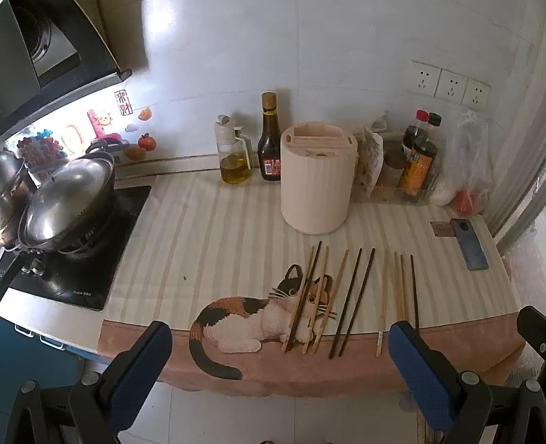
What's the distance to the cream cylindrical utensil holder at (317, 179) from the camera position? Roughly is fine.
Roughly 401 mm.

Could you estimate how far the oil jar at (233, 157) is from the camera? Roughly is fine.
Roughly 552 mm.

Compute the depth of pixel (222, 187) in camera coordinates. Roughly is fine.
Roughly 580 mm.

in the picture how much farther away pixel (225, 157) is than pixel (258, 287)
Roughly is fine.
Roughly 131 mm.

what depth is the phone at (468, 243) at
Roughly is fine.
Roughly 453 mm.

Estimate the true distance between the cream cylindrical utensil holder at (317, 179) and the oil jar at (233, 157). Roughly is fine.
Roughly 227 mm.

Find the distance between pixel (414, 175) and the camera. Roughly is fine.
Roughly 496 mm.

Can you measure pixel (225, 157) to the phone at (468, 243)? Roughly is fine.
Roughly 561 mm.

